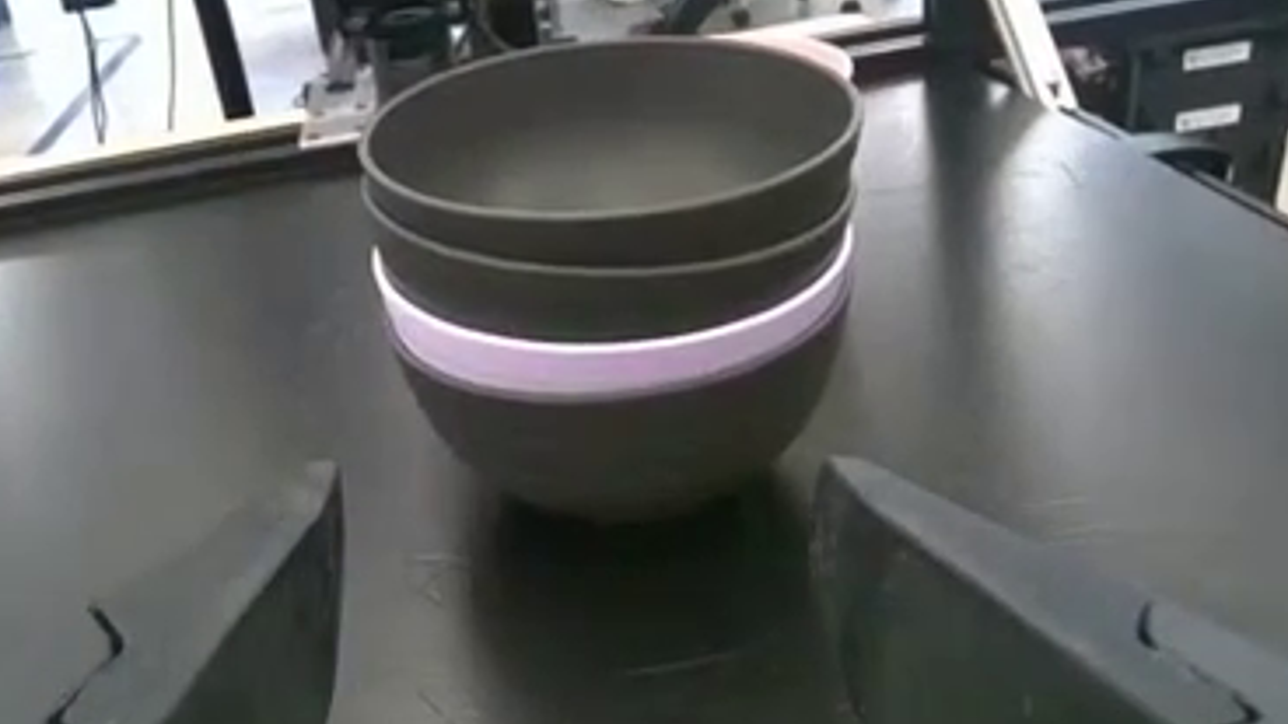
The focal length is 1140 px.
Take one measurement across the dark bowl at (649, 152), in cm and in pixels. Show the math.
True span ~ 14.6 cm
Opposite edges: (362, 152), (852, 152)
Span in pixels = 852 - 362 = 490 px
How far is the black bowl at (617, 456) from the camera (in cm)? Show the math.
True span ~ 10.9 cm
Opposite edges: (447, 440), (813, 408)
Span in pixels = sqrt((813 - 447)**2 + (440 - 408)**2) = 367 px
Distance = focal length * true span / span in pixels = 1140 * 10.9 / 367 = 33.9 cm
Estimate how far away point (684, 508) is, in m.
0.344
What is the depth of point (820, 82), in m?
0.351
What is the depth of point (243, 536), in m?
0.088
